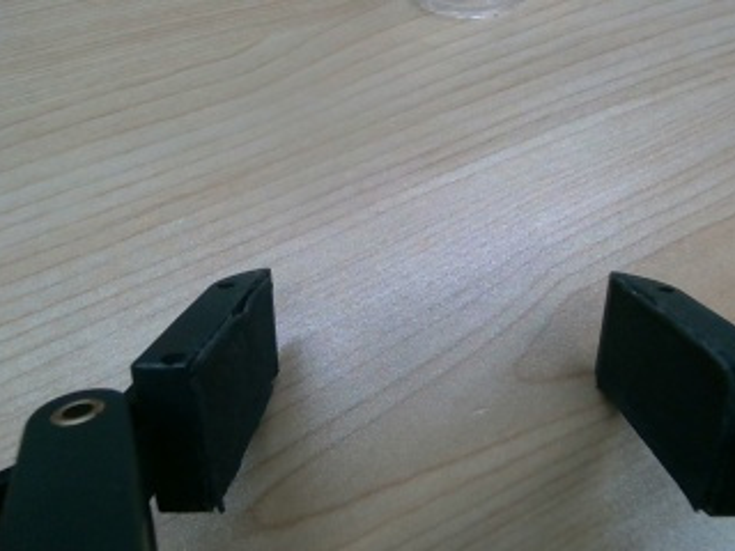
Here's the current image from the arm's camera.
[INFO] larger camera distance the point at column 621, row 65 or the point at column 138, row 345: the point at column 621, row 65
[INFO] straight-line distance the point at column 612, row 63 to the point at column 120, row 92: 6 inches
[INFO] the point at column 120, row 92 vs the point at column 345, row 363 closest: the point at column 345, row 363
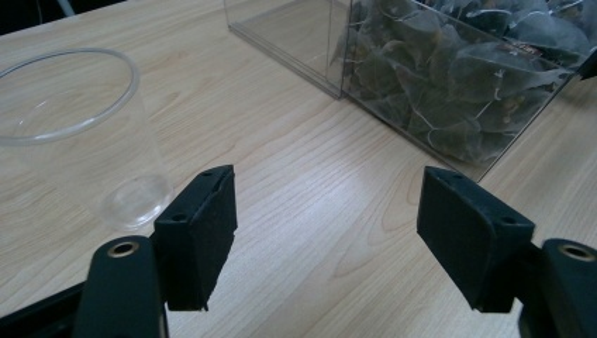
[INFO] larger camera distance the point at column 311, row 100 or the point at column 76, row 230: the point at column 311, row 100
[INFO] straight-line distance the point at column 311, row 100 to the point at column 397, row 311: 7 inches
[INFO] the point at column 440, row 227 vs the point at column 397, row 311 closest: the point at column 440, row 227
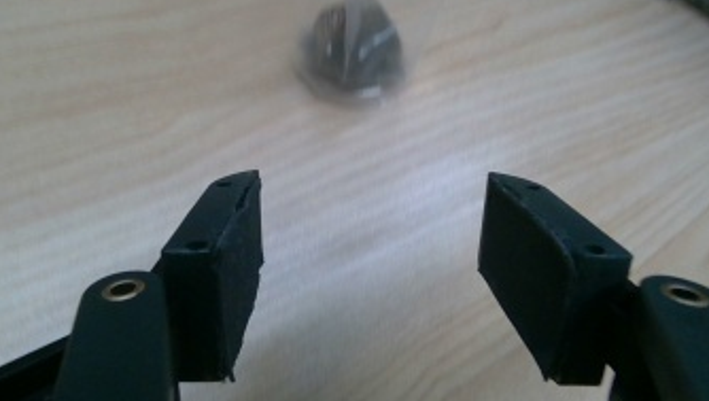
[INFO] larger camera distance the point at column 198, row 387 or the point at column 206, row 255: the point at column 198, row 387
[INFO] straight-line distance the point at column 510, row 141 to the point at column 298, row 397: 5 inches
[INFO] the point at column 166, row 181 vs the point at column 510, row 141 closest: the point at column 166, row 181
